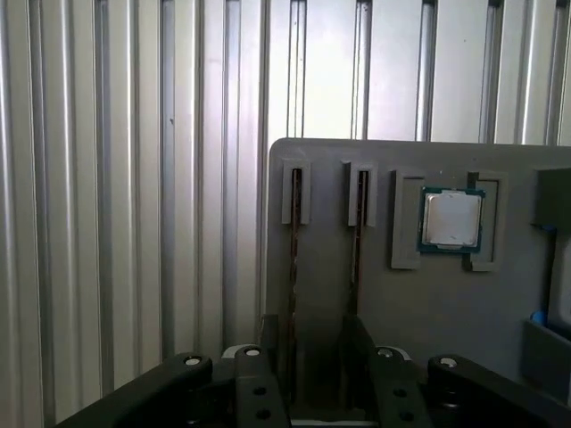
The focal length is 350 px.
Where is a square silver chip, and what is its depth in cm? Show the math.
Position in the image: (451, 223)
Endpoints: (449, 248), (454, 191)
Span in pixels = sqrt((454 - 449)**2 + (248 - 191)**2) = 57 px
Physical span ~ 3.3 cm
Depth = focal length * physical span / span in pixels = 350 * 3.3 / 57 = 20.3 cm
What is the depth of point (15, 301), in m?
0.225
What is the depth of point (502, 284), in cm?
21.4
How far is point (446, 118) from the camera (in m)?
0.212
